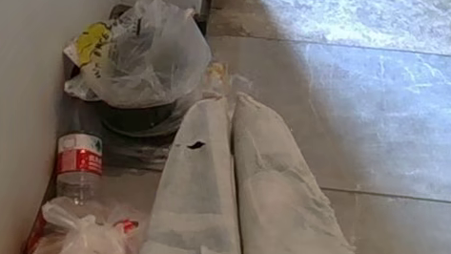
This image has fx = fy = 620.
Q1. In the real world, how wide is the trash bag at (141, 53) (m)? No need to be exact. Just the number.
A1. 0.21

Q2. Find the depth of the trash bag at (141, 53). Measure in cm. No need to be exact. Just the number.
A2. 91

